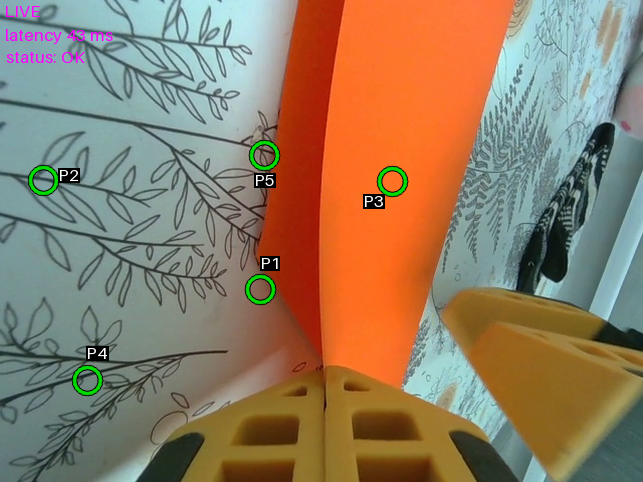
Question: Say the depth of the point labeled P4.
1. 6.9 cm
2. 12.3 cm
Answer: 1.

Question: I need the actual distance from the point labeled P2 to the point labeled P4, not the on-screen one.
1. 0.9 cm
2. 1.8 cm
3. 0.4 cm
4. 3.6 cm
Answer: 4.

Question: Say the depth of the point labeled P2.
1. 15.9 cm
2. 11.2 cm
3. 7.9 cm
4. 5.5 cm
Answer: 4.

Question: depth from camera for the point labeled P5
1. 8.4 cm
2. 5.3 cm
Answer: 1.

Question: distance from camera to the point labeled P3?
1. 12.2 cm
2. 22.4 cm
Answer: 1.

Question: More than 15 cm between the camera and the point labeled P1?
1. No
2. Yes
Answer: 1.

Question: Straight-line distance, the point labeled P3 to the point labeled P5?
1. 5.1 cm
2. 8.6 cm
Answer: 1.

